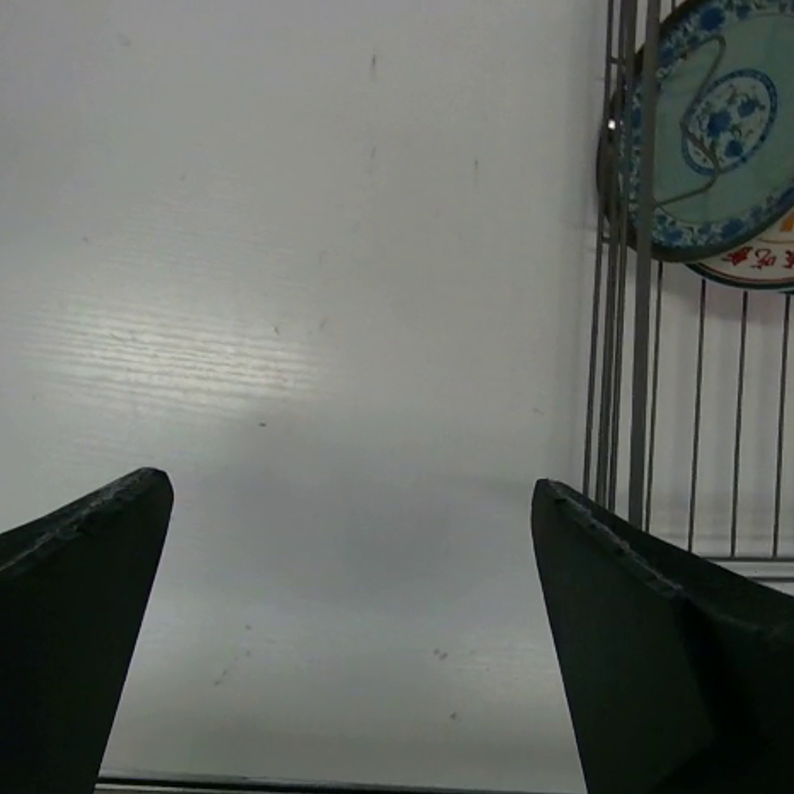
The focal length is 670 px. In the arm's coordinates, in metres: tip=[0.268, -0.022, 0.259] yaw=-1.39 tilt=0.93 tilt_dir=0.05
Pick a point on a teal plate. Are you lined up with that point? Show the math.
Teal plate: pixel (760, 77)
Going straight down, the gripper lands at: (292, 458)
Offset right in the image ≈ 0.222 m
Offset up in the image ≈ 0.193 m
Image right, in the arm's axes = (cos(yaw), sin(yaw)) = (cos(-1.39), sin(-1.39)) = (0.180, -0.984)
Image up, in the arm's axes = (-sin(yaw), cos(yaw)) = (0.984, 0.180)
Move = offset right · image right + offset up · image up = 0.222 · (0.180, -0.984) + 0.193 · (0.984, 0.180) = (0.230, -0.184) m
New position = tip + move = (0.268, -0.022) + (0.230, -0.184) = (0.498, -0.206) m
Distance to move = √(0.230² + (-0.184)²) = 0.295 m
Lined up (within 0.02 m)? 0.295 ≥ 0.02, so no
